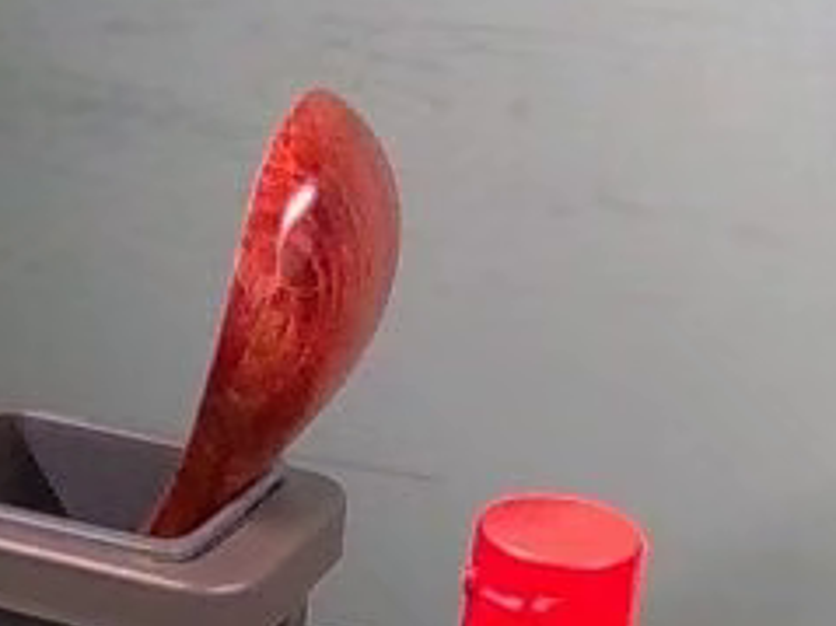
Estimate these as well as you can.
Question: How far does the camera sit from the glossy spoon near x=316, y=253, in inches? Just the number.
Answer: 8.5

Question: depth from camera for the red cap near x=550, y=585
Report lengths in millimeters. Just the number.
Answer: 220

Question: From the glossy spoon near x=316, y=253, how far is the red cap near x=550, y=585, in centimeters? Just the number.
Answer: 6.4

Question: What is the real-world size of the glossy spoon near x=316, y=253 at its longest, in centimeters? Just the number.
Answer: 6.7

